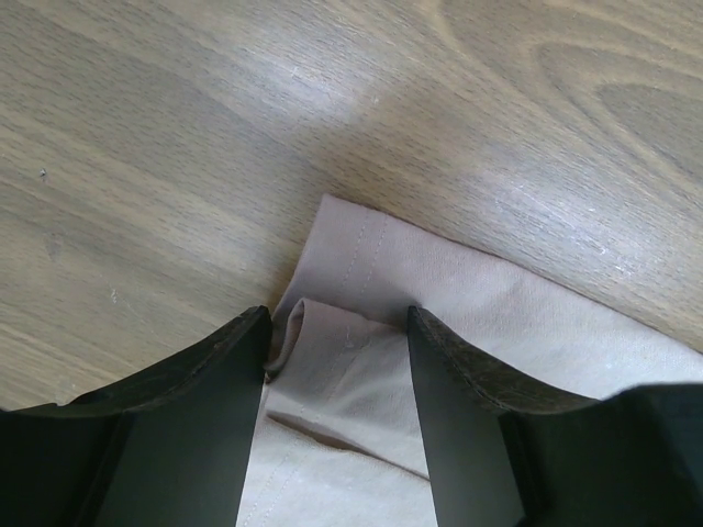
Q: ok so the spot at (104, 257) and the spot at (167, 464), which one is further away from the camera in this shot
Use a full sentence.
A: Between the spot at (167, 464) and the spot at (104, 257), the one that lies farther from the camera is the spot at (104, 257).
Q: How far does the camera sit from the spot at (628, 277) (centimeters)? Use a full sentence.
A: The spot at (628, 277) appears at a camera distance of 15.0 cm.
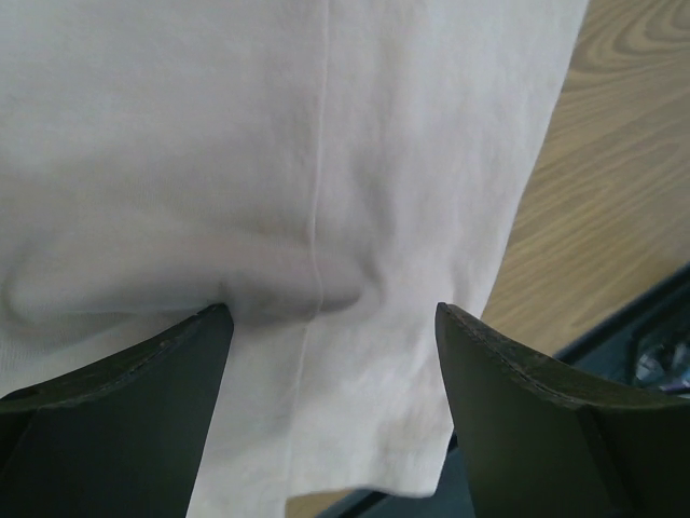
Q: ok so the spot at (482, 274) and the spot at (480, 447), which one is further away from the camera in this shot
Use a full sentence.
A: Between the spot at (480, 447) and the spot at (482, 274), the one that lies farther from the camera is the spot at (482, 274).
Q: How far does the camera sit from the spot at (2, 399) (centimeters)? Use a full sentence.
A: The spot at (2, 399) appears at a camera distance of 7.0 cm.
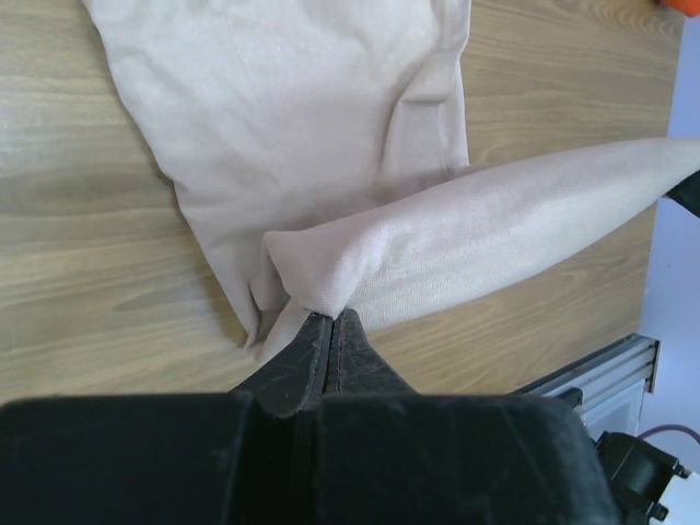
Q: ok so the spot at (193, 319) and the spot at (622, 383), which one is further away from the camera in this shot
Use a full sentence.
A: Between the spot at (622, 383) and the spot at (193, 319), the one that lies farther from the camera is the spot at (622, 383).
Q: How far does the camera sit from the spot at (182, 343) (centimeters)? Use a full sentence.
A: The spot at (182, 343) appears at a camera distance of 26.7 cm.
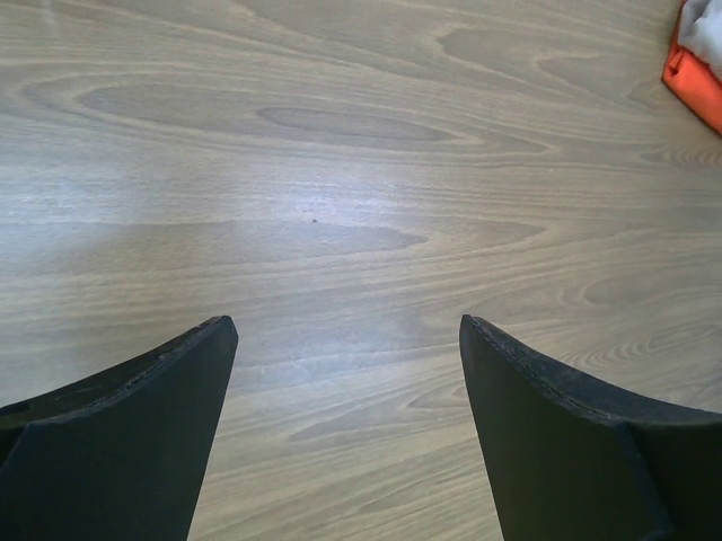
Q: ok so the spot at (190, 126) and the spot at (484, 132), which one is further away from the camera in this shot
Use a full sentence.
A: Between the spot at (484, 132) and the spot at (190, 126), the one that lies farther from the camera is the spot at (484, 132).
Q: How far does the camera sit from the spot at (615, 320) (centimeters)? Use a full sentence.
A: The spot at (615, 320) appears at a camera distance of 46.4 cm.
